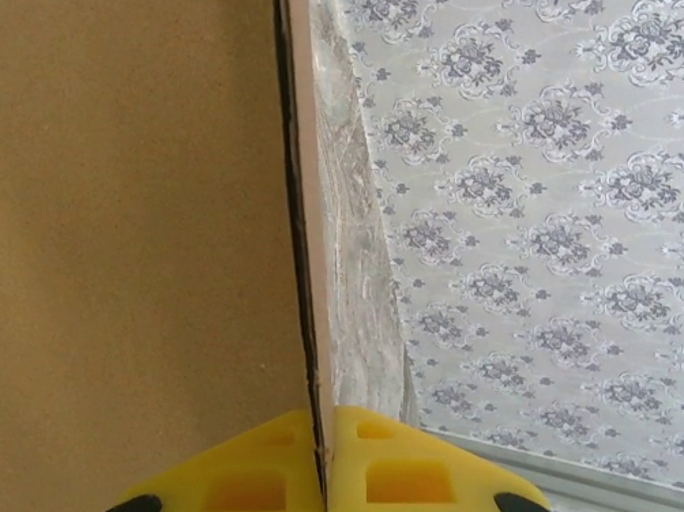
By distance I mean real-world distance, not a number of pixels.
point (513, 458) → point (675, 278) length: 31 cm
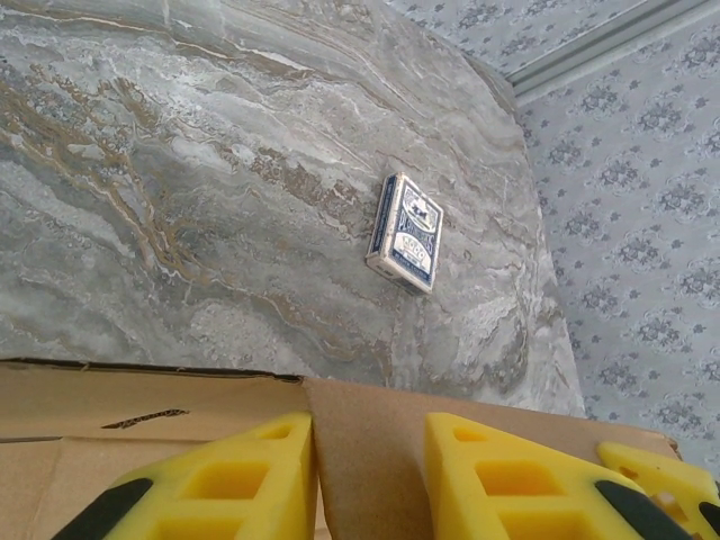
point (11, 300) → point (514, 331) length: 46 cm
